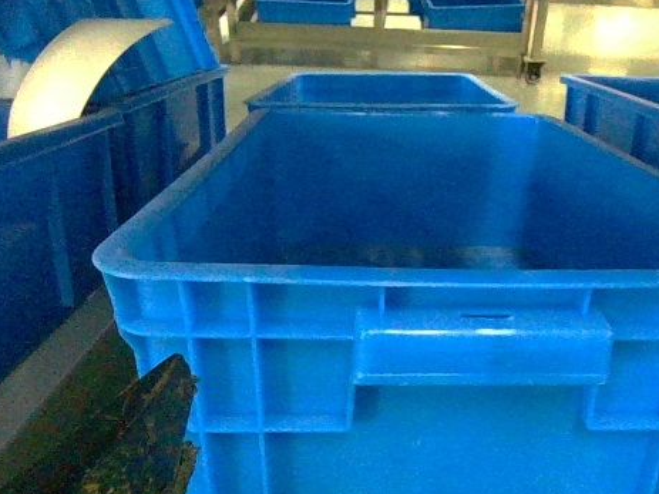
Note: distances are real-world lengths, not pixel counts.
Q1. Say how far pixel (x=348, y=474) is from pixel (x=641, y=342).
A1. 14.4 cm.

Q2. which is deeper pixel (x=348, y=474) or pixel (x=94, y=39)
A2. Pixel (x=94, y=39).

Q3. Depth-wise, how much farther is pixel (x=510, y=242) than pixel (x=641, y=342)?
A3. 40.0 cm.

Q4. Between pixel (x=161, y=46) and pixel (x=346, y=464), what's closest to the camera?
A4. Pixel (x=346, y=464).

Q5. If I drew a straight line from pixel (x=94, y=39) to pixel (x=346, y=464), how long would it be?
A5. 49.9 cm.

Q6. please estimate depth for pixel (x=619, y=137)
A6. 75.3 cm.

